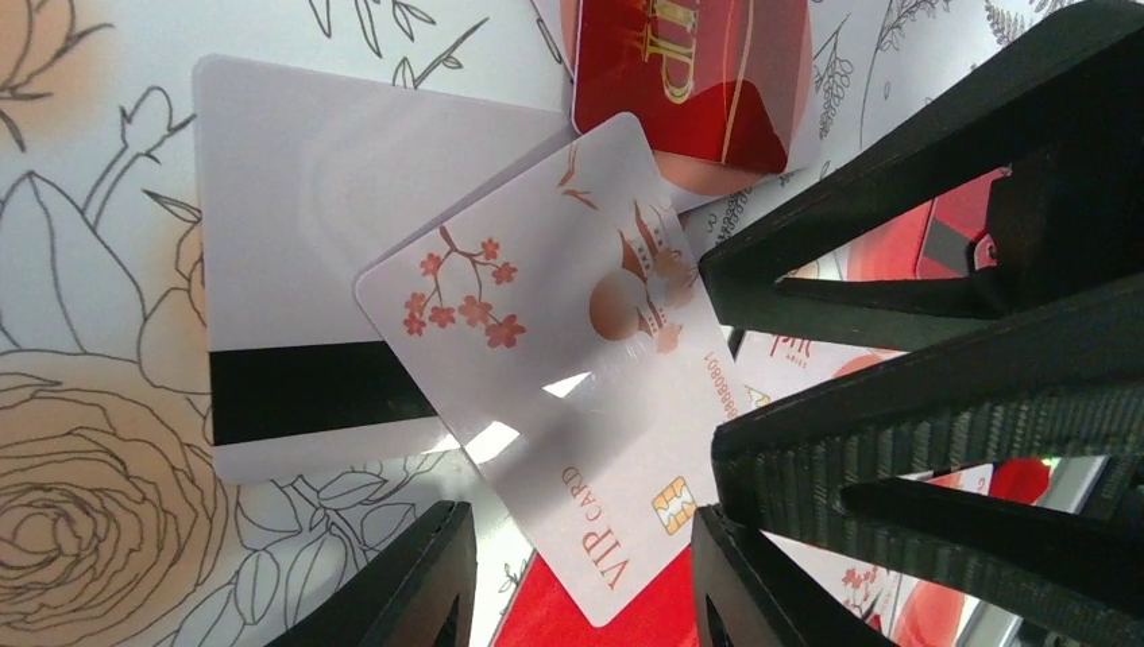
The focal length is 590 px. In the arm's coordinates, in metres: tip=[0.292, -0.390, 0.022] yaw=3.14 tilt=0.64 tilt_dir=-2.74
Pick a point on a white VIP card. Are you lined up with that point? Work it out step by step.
White VIP card: pixel (537, 309)
Where the gripper would land if it went straight down: (544, 500)
Offset right in the image ≈ -0.001 m
Offset up in the image ≈ 0.036 m
Image right, in the arm's axes = (cos(yaw), sin(yaw)) = (cos(3.14), sin(3.14)) = (-1.000, 0.002)
Image up, in the arm's axes = (-sin(yaw), cos(yaw)) = (-0.002, -1.000)
Move = offset right × image right + offset up × image up = -0.001 × (-1.000, 0.002) + 0.036 × (-0.002, -1.000) = (0.001, -0.036) m
Goal = tip + move = (0.292, -0.390) + (0.001, -0.036) = (0.293, -0.426) m
Distance to move = √(0.001² + (-0.036)²) = 0.036 m
Lined up (within 0.02 m)? 0.036 ≥ 0.02, so no
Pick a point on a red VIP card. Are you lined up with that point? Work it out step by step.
Red VIP card: pixel (692, 64)
Where the gripper would land if it went straight down: (544, 500)
Offset right in the image ≈ 0.031 m
Offset up in the image ≈ 0.077 m
Image right, in the arm's axes = (cos(yaw), sin(yaw)) = (cos(3.14), sin(3.14)) = (-1.000, 0.002)
Image up, in the arm's axes = (-sin(yaw), cos(yaw)) = (-0.002, -1.000)
Move = offset right × image right + offset up × image up = 0.031 × (-1.000, 0.002) + 0.077 × (-0.002, -1.000) = (-0.031, -0.077) m
Goal = tip + move = (0.292, -0.390) + (-0.031, -0.077) = (0.261, -0.467) m
Distance to move = √((-0.031)² + (-0.077)²) = 0.083 m
Lined up (within 0.02 m)? 0.083 ≥ 0.02, so no
